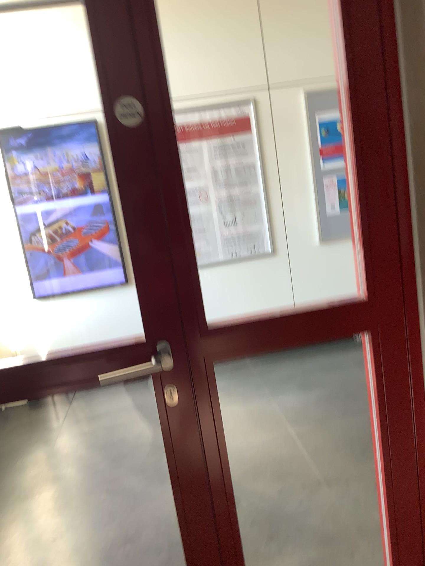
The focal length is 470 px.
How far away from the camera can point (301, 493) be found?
2.20 m

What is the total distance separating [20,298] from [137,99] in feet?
9.80

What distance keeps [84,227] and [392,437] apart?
2898 mm

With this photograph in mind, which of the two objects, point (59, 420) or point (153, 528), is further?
point (59, 420)

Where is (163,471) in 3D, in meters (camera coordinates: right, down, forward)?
(-0.27, 1.02, 2.53)

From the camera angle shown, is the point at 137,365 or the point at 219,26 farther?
the point at 219,26

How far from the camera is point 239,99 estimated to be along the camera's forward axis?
12.0ft

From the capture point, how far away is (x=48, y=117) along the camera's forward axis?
349 cm

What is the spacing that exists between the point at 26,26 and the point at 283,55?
1898mm

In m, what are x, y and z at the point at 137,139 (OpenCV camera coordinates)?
(-0.17, -0.31, 1.03)

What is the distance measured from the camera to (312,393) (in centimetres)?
321

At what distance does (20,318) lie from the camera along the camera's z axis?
3680mm

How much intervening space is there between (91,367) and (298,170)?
10.1 feet

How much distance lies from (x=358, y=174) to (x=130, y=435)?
2414mm

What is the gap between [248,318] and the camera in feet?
3.79

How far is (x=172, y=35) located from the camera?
3.52m

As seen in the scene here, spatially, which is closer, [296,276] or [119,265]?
[119,265]

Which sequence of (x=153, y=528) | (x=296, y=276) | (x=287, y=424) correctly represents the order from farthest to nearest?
(x=296, y=276) → (x=287, y=424) → (x=153, y=528)

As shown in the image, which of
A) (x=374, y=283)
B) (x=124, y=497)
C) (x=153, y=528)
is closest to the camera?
(x=374, y=283)

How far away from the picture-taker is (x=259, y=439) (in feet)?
8.88

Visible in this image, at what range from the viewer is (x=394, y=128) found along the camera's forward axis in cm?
111

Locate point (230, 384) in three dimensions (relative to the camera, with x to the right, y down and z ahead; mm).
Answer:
(127, 780, 3553)

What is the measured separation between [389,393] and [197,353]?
51 centimetres
